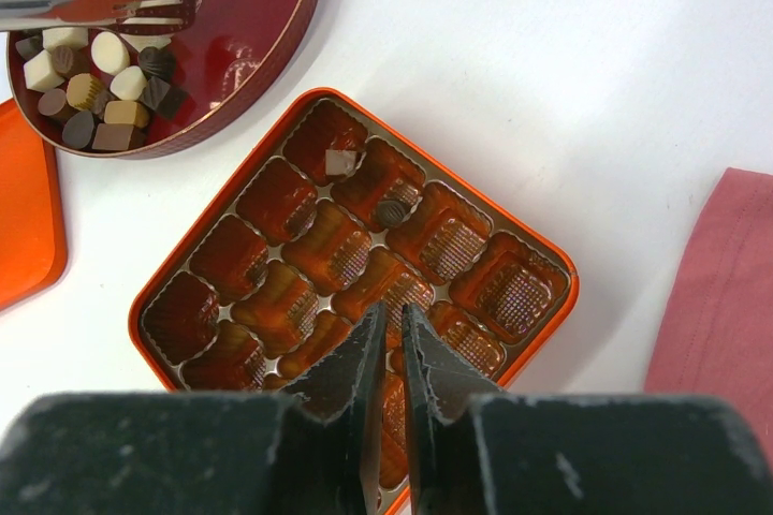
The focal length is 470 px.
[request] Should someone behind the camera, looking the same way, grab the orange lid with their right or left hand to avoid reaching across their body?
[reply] left
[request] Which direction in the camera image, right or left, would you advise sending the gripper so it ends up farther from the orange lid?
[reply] right
